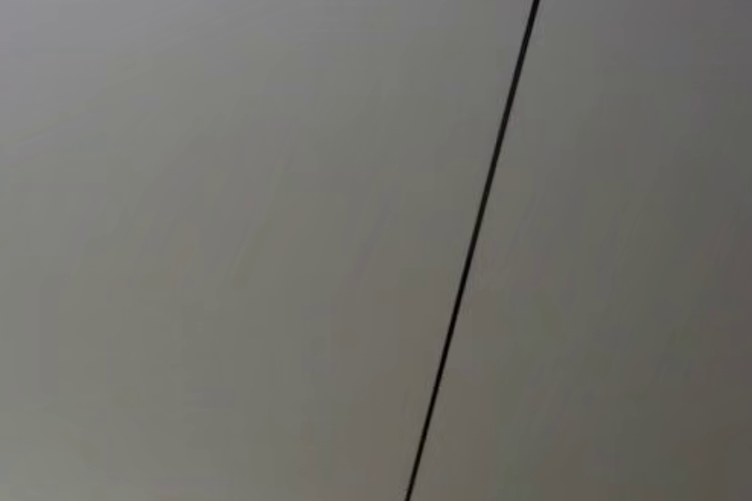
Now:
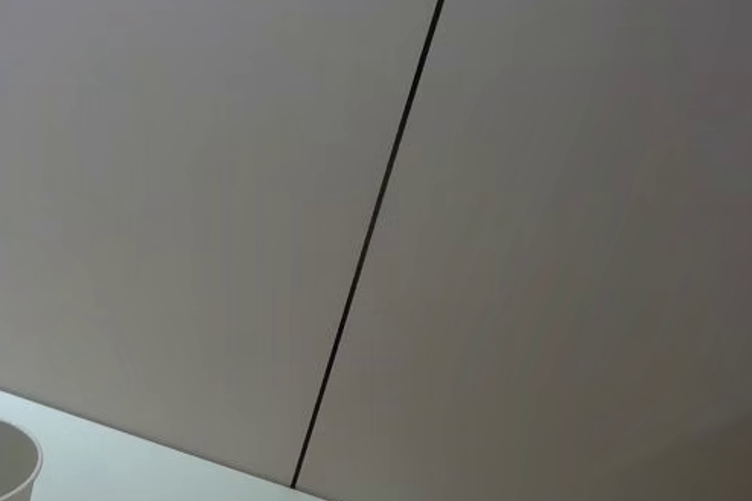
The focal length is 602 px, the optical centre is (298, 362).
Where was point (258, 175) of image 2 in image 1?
[345, 347]
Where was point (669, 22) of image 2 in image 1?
out of view
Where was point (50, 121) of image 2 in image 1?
[121, 303]
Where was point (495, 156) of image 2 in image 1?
[616, 313]
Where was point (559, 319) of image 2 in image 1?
[713, 488]
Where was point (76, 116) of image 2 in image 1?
[148, 297]
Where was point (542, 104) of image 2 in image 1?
[666, 256]
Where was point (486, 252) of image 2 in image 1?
[615, 416]
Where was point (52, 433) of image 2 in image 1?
out of view
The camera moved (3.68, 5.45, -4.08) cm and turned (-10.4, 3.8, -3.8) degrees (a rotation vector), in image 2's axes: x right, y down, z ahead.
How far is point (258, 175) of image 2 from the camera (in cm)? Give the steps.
Match in image 1: (345, 347)
Lens distortion: small
With the camera's turn undone = (345, 347) rotated by (10.4, -3.8, 3.8) degrees = (310, 238)
Shift in y = 238 − 175 = 63 px
Pixels from centre = 238 − 362 = -124 px
Depth = (focal length × move down − pixels from centre × move ahead) ÷ shift = (602 × 5.45 − (-124) × (-4.08)) ÷ 63 = (3280.9 − 505.92) ÷ 63 = 2774.98 ÷ 63 = 44.0 cm
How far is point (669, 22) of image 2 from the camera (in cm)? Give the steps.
Match in image 1: out of view, so can't triangulate
Depth by eye ≈ 33.8 cm
